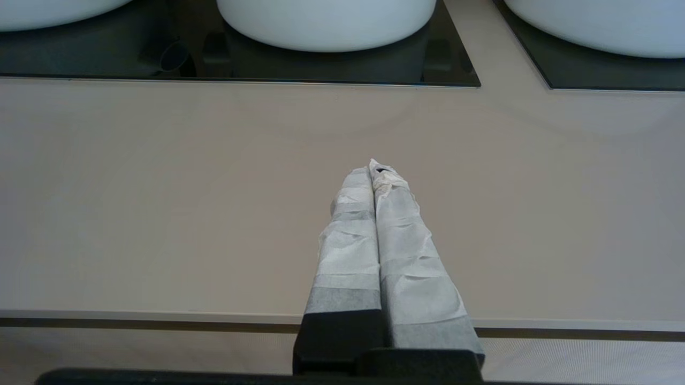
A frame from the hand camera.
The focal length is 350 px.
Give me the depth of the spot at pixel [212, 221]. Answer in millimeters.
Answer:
288
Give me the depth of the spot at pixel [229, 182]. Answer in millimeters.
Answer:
313
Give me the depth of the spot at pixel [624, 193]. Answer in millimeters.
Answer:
306
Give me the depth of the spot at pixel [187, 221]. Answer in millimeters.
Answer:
288
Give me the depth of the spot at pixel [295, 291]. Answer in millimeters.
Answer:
250
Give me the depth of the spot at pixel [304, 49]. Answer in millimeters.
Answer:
433
